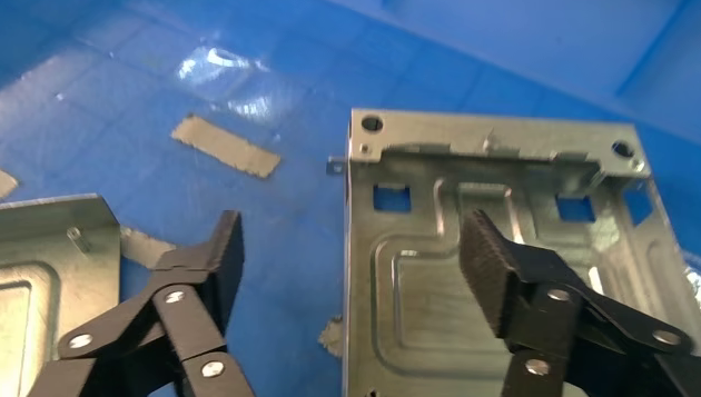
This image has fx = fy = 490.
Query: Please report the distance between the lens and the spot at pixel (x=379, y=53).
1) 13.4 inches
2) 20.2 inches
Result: 1) 13.4 inches
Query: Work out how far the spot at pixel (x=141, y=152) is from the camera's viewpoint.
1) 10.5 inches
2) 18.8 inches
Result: 1) 10.5 inches
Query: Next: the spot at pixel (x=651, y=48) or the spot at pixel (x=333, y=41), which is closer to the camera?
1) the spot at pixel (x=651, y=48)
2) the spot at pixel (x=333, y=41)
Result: 1) the spot at pixel (x=651, y=48)
